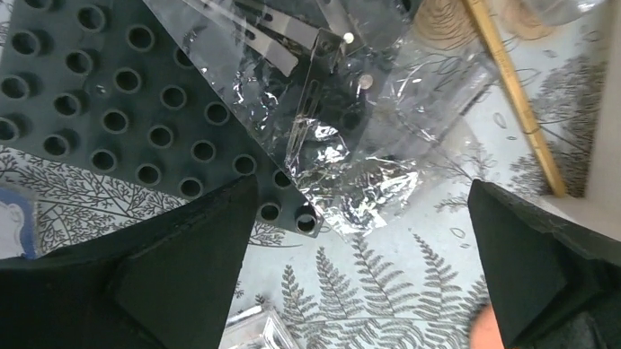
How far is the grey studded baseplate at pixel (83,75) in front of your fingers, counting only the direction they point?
It's 19mm.
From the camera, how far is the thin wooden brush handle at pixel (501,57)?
About 165mm from the camera.
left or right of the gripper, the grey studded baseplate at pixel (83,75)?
Easy: left.
